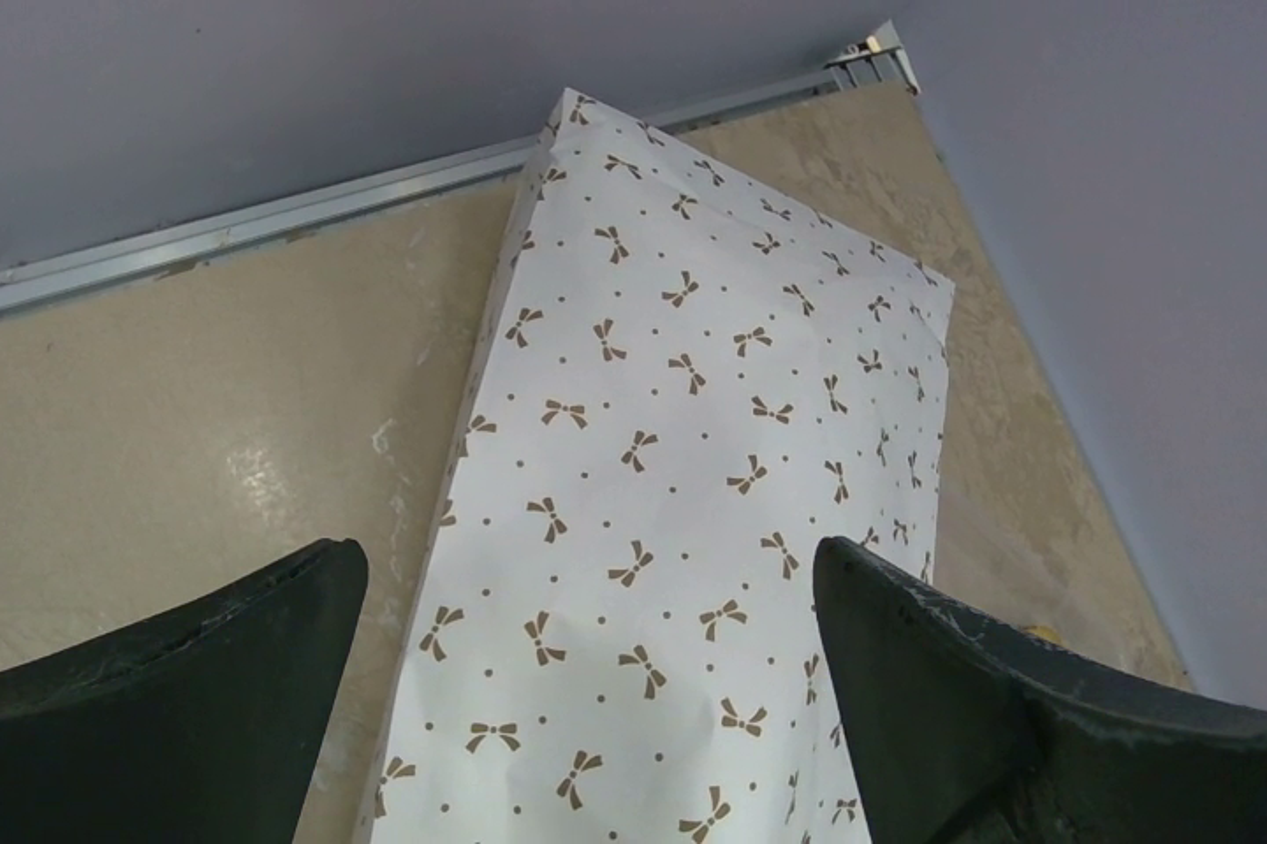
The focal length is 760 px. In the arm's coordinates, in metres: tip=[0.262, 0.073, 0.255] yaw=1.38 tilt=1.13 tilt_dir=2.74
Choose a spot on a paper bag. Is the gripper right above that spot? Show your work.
Paper bag: pixel (703, 408)
Going straight down, the gripper lands at: (451, 580)
Error right in the picture ~ 0.092 m
Error up in the picture ~ 0.068 m
Picture right, in the arm's axes = (cos(yaw), sin(yaw)) = (cos(1.38), sin(1.38)) = (0.190, 0.982)
Picture up, in the arm's axes = (-sin(yaw), cos(yaw)) = (-0.982, 0.190)
Move = error right * picture right + error up * picture up = 0.092 * (0.190, 0.982) + 0.068 * (-0.982, 0.190) = (-0.049, 0.103) m
Target = tip + move = (0.262, 0.073) + (-0.049, 0.103) = (0.213, 0.176) m
Distance to move = sqrt((-0.049)**2 + 0.103**2) = 0.114 m
Lined up (within 0.02 m)? 0.114 >= 0.02, so no
